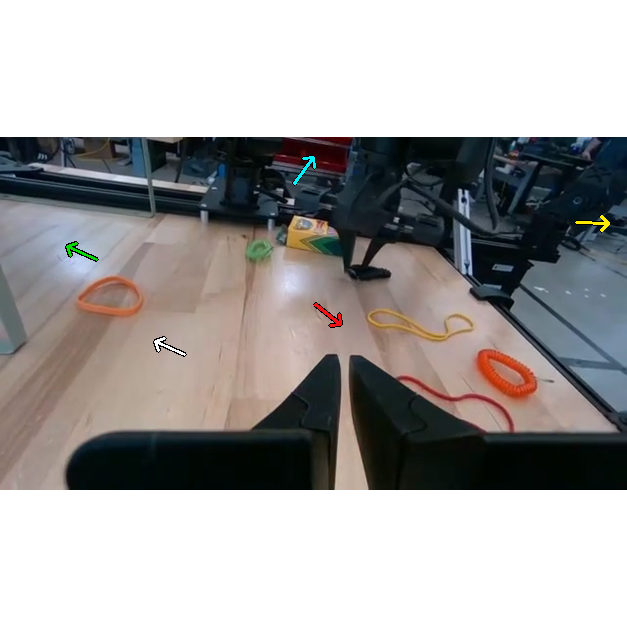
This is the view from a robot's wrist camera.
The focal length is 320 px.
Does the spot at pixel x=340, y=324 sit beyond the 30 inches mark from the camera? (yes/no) No.
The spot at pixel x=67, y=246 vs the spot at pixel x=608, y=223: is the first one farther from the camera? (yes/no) No.
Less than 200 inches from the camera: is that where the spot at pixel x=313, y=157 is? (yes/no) Yes.
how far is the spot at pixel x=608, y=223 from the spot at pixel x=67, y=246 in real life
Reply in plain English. The real-world distance between the spot at pixel x=67, y=246 and the spot at pixel x=608, y=223 is approximately 215.3 inches.
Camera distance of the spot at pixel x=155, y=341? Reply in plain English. The spot at pixel x=155, y=341 sits 10.6 inches from the camera.
